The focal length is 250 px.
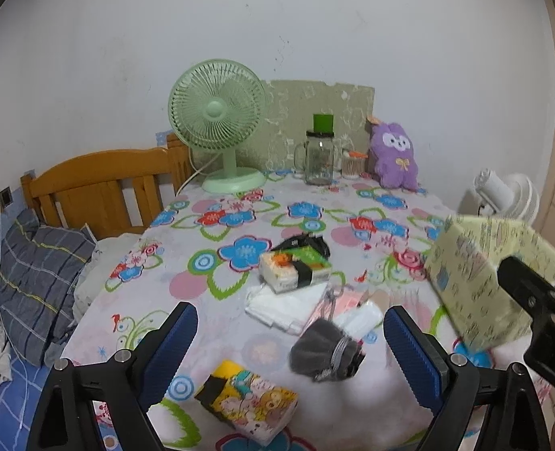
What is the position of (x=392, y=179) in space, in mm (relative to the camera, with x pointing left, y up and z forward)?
(-310, 128, 614)

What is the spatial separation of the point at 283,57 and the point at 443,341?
0.75 meters

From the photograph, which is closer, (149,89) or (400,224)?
(400,224)

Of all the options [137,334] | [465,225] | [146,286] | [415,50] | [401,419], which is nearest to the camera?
[401,419]

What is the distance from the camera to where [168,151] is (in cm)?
68.5

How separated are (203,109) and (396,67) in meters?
0.59

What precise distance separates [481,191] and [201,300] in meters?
0.89

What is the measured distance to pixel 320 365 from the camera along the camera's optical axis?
0.18 meters

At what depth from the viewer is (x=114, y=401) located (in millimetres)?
45

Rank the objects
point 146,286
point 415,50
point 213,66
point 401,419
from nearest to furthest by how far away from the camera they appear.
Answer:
point 401,419
point 146,286
point 213,66
point 415,50

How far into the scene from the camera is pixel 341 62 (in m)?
0.60

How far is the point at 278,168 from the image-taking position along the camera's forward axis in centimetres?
76.3

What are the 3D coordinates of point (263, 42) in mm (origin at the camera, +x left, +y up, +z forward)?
(49, 530, 573)

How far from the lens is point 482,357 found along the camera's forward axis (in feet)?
0.58

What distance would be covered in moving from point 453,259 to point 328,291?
160 millimetres

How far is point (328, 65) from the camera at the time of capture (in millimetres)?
604

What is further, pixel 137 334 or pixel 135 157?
pixel 135 157

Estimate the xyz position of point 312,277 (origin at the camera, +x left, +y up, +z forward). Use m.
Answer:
(-0.038, -0.058, 0.270)

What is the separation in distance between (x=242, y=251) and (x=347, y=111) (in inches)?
21.69

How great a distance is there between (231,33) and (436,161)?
79.4 centimetres

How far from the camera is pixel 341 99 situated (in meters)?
0.66

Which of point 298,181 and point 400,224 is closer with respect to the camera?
point 400,224

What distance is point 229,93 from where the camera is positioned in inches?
17.86
